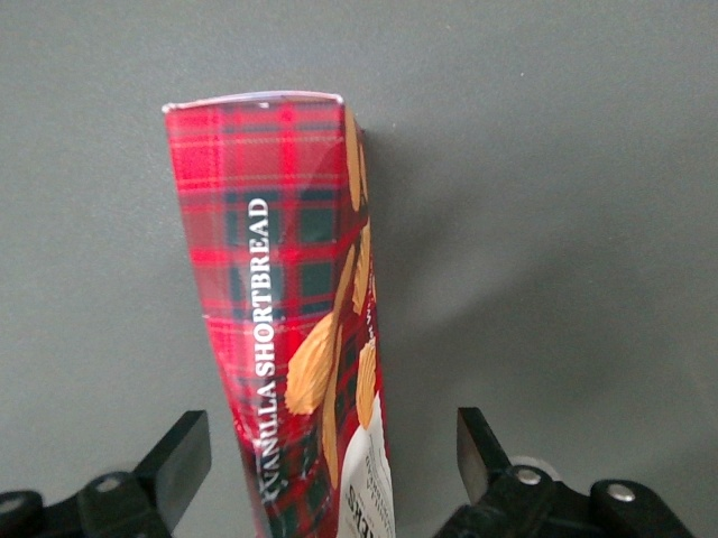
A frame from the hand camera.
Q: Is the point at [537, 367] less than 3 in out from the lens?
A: No
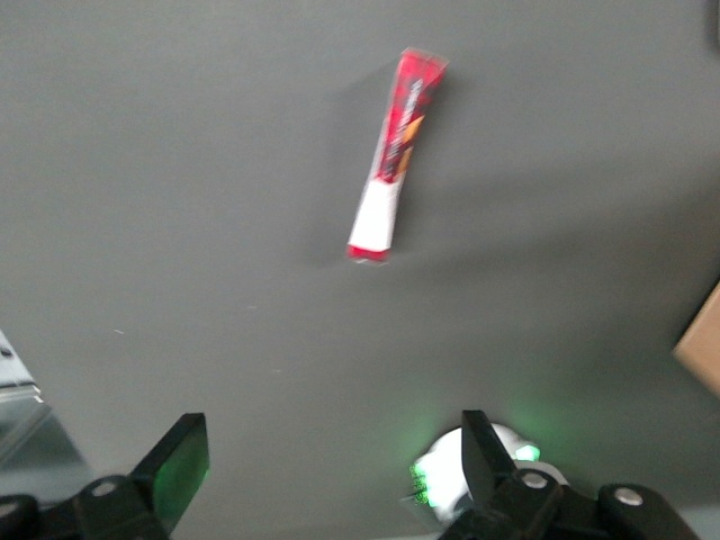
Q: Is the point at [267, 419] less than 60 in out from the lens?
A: Yes
